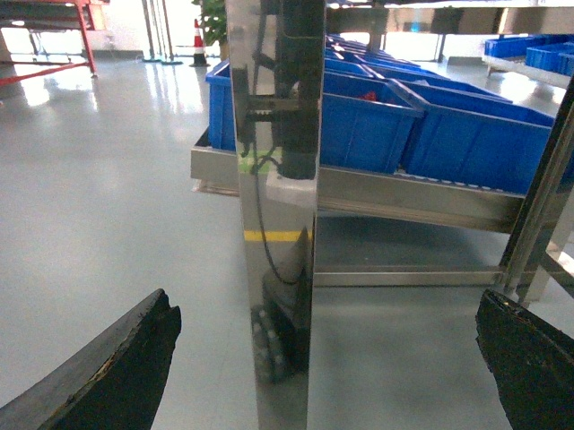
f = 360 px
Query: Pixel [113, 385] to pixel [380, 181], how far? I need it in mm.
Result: ~800 millimetres
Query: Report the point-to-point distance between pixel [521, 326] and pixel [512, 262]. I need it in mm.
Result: ~933 millimetres
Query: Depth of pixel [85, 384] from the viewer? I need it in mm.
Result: ~65 millimetres
